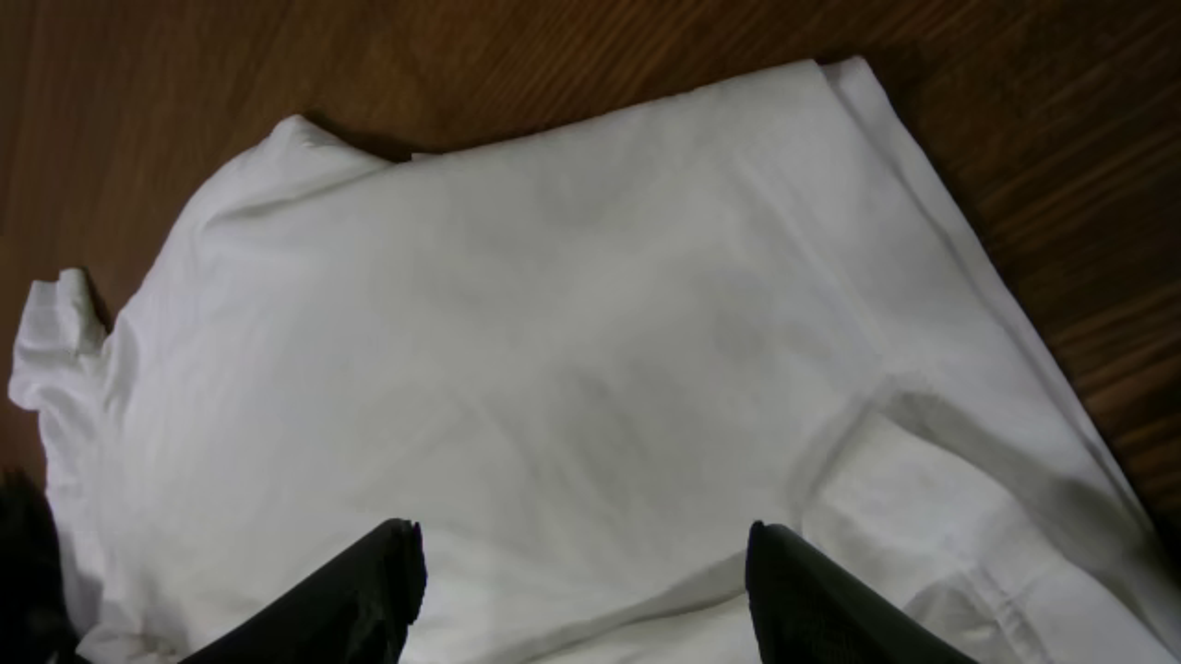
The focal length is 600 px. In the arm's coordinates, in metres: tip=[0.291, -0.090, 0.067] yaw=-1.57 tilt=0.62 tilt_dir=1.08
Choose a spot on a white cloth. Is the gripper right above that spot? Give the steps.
White cloth: pixel (587, 342)
Where the gripper would land: (742, 424)
Offset right in the picture ≈ -0.050 m
Offset up in the picture ≈ 0.017 m
Picture right, in the arm's axes = (cos(yaw), sin(yaw)) = (cos(-1.57), sin(-1.57)) = (0.001, -1.000)
Picture up, in the arm's axes = (-sin(yaw), cos(yaw)) = (1.000, 0.001)
Move = offset right × picture right + offset up × picture up = -0.050 × (0.001, -1.000) + 0.017 × (1.000, 0.001) = (0.017, 0.050) m
Goal = tip + move = (0.291, -0.090) + (0.017, 0.050) = (0.308, -0.040) m
Distance to move = √(0.017² + 0.050²) = 0.053 m
Lined up (within 0.02 m)? 0.053 ≥ 0.02, so no
